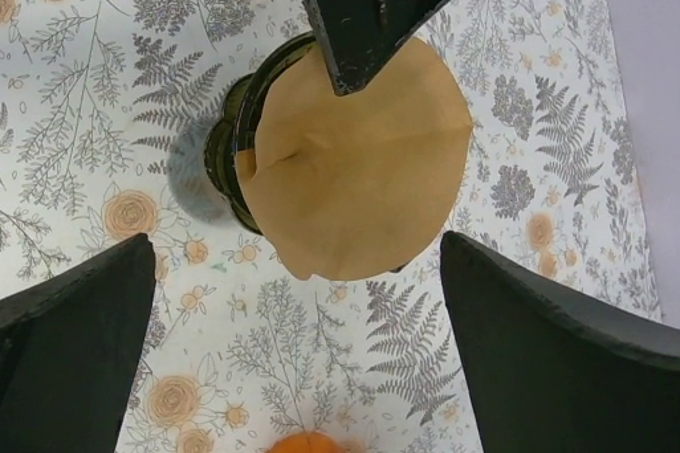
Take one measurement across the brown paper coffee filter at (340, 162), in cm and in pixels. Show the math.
Physical span ≈ 9.8 cm
Edges: (237, 171), (465, 152)
Span in the image = √((465 − 237)² + (171 − 152)²) = 229 px
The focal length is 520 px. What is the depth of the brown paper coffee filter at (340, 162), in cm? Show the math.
Distance from the camera = focal length × physical span / span in the image = 520 × 9.8 / 229 = 22.3 cm
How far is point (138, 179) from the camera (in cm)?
39.2
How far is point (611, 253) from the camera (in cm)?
61.4
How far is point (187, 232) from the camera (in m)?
0.407
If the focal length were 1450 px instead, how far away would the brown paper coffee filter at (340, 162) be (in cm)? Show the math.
Distance from the camera = focal length × physical span / span in the image = 1450 × 9.8 / 229 = 62.1 cm
